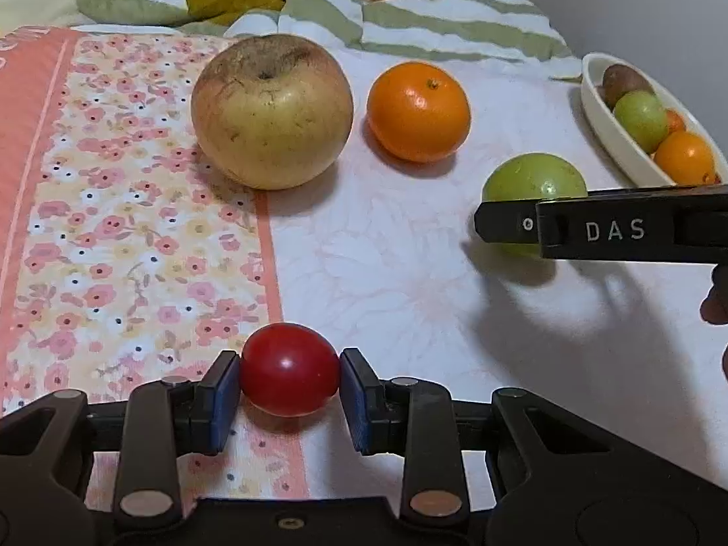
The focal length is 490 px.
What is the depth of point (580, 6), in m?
0.94
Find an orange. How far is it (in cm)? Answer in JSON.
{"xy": [417, 106], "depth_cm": 23.4}
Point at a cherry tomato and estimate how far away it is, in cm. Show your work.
Position in the image: (289, 367)
Edges: (287, 416), (292, 324)
Span in pixels = sqrt((292 - 287)^2 + (416 - 324)^2) = 92 px
Physical span ≈ 2.9 cm
Depth = focal length * physical span / span in pixels = 490 * 2.9 / 92 = 15.4 cm
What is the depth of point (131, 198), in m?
0.21
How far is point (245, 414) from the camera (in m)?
0.17
